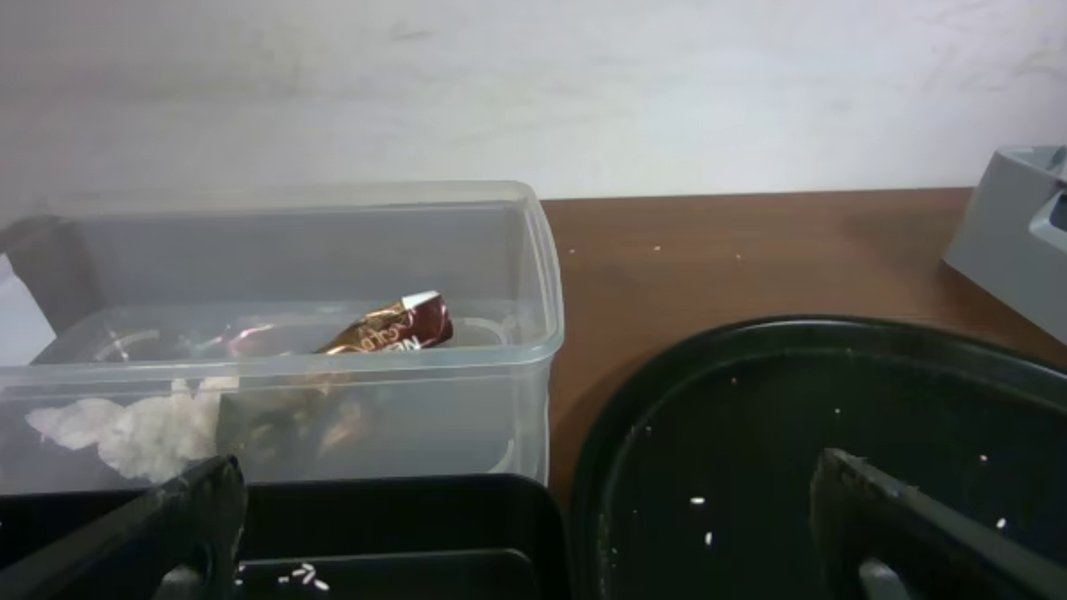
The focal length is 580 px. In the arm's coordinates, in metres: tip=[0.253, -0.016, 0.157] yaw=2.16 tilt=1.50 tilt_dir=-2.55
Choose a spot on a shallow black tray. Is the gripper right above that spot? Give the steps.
Shallow black tray: pixel (450, 538)
Going straight down, the gripper lands: below the image
Gap right in the image ≈ -0.035 m
Gap up in the image ≈ 0.105 m
Image right, in the arm's axes = (cos(yaw), sin(yaw)) = (cos(2.16), sin(2.16)) = (-0.556, 0.831)
Image up, in the arm's axes = (-sin(yaw), cos(yaw)) = (-0.831, -0.556)
Move = gap right × image right + gap up × image up = -0.035 × (-0.556, 0.831) + 0.105 × (-0.831, -0.556) = (-0.068, -0.087) m
Goal = tip + move = (0.253, -0.016) + (-0.068, -0.087) = (0.185, -0.103) m
Length of the move = √((-0.068)² + (-0.087)²) = 0.110 m
Lined up (within 0.02 m)? 0.110 ≥ 0.02, so no
